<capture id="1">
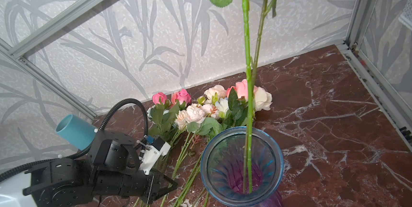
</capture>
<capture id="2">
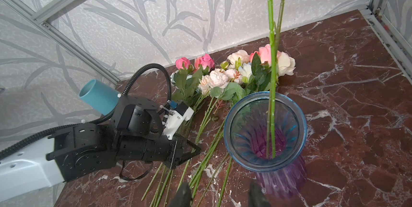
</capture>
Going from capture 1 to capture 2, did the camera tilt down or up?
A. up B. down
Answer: B.
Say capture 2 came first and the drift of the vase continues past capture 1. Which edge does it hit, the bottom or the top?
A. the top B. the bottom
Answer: B.
